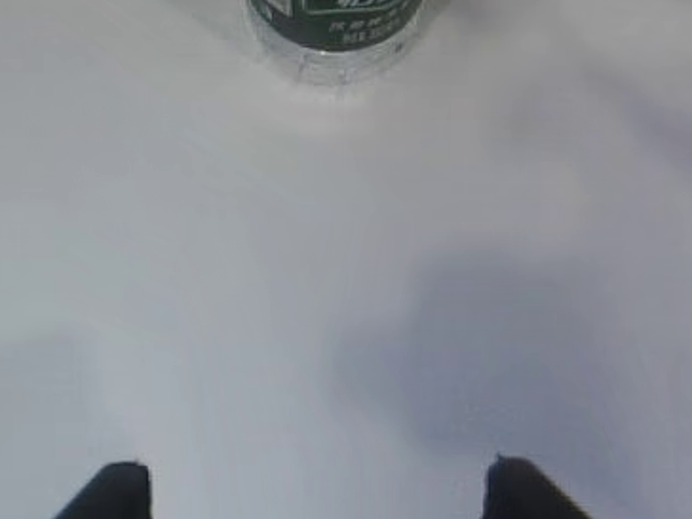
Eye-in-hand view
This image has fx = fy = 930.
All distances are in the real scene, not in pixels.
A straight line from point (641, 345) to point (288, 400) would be 11.5 cm long.
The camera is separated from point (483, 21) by 34.4 cm.
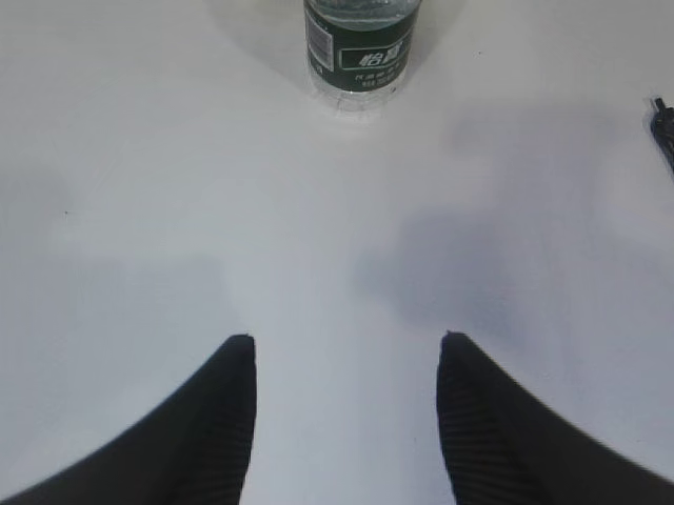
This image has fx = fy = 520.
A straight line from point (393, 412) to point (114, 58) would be 27.8 cm long.
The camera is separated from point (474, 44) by 34.2 cm.
